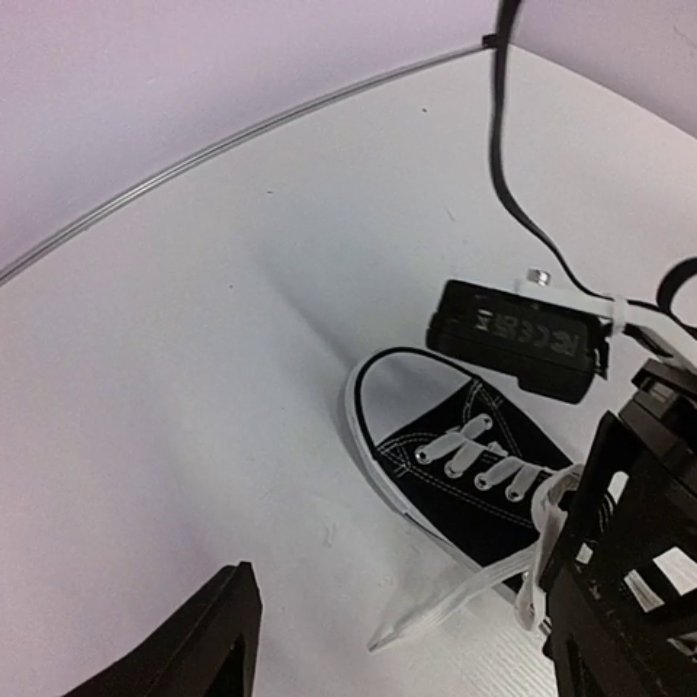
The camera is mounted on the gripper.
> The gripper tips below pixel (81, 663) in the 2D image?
No.
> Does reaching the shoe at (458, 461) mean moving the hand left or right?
For the shoe at (458, 461), it's right.
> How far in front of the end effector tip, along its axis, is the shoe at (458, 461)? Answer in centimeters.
Something like 12.9 cm.
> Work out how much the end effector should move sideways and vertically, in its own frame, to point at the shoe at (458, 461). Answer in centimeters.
You'd move 2.2 cm to the right and 7.1 cm down.
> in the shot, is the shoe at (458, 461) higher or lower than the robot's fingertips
The shoe at (458, 461) is higher in the shot.
